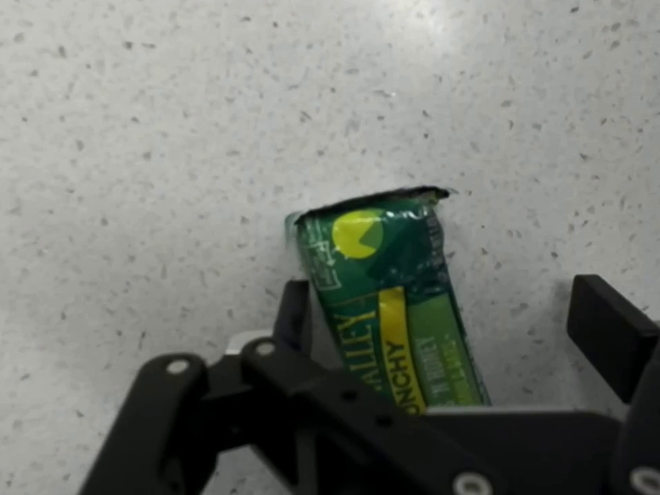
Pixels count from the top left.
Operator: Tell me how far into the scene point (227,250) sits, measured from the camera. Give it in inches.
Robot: Roughly 6.5 inches
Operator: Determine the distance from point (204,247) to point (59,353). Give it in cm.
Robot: Roughly 6.1 centimeters
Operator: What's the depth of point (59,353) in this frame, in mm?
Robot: Roughly 171 millimeters
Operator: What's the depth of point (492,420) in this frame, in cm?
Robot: Roughly 9.1 centimeters
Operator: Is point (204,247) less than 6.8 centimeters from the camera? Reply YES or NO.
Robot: NO
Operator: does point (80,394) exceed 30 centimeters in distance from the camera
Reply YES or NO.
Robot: NO
